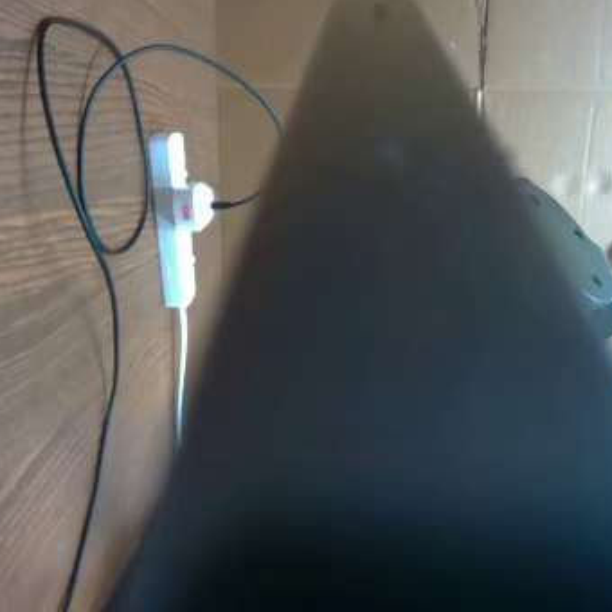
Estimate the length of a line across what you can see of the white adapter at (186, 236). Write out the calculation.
Actual size ≈ 19.7 cm
Edges: (177, 133), (193, 298)
Size in pixels = √((193 - 177)² + (298 - 133)²) = 166 px
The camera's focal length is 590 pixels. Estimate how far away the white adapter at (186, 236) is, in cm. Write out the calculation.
Depth = focal length × actual size / size in pixels = 590 × 19.7 / 166 = 70.0 cm
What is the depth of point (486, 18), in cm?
94.6
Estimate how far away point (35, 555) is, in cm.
41.0
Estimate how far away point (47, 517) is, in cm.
42.6
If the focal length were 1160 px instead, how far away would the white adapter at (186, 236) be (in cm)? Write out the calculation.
Depth = focal length × actual size / size in pixels = 1160 × 19.7 / 166 = 137.7 cm
